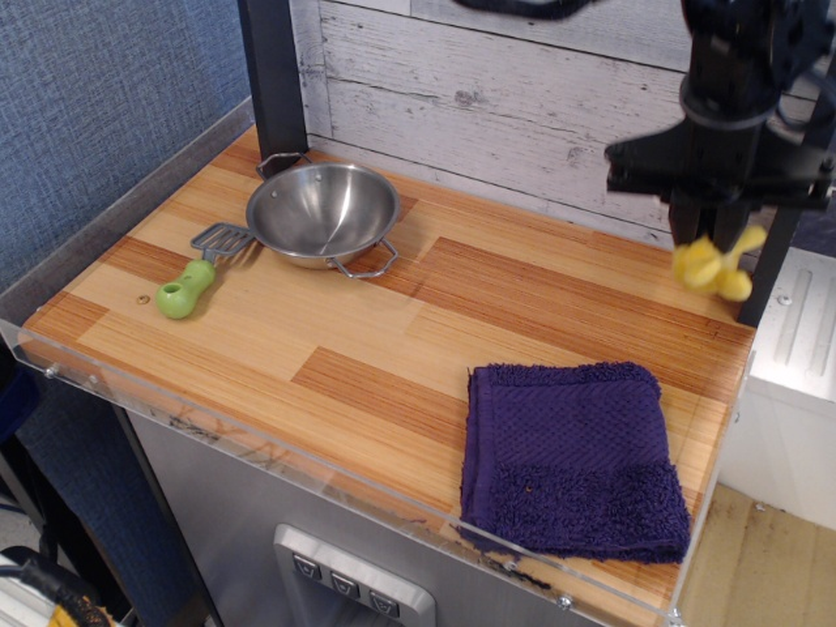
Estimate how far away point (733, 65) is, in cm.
30.7
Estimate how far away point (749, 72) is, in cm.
30.4
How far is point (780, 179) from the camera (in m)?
0.362
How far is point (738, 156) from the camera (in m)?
0.352
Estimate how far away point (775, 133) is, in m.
0.372
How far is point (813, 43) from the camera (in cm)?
30.4
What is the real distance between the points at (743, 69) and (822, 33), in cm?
3.3
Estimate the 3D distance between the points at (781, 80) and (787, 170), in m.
0.065
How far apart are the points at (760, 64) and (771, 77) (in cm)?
0.7
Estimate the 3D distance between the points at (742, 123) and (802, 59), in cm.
3.1
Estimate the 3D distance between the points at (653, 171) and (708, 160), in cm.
4.1
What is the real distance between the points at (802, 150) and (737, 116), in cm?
6.0
